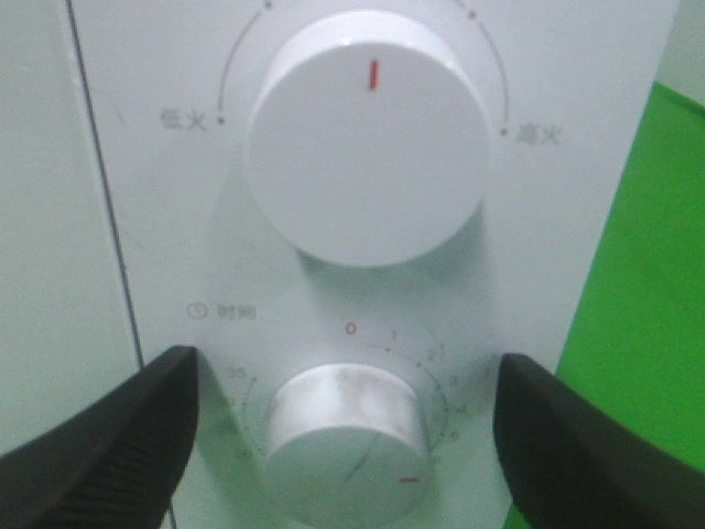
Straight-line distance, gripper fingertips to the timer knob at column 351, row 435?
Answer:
1.1 cm
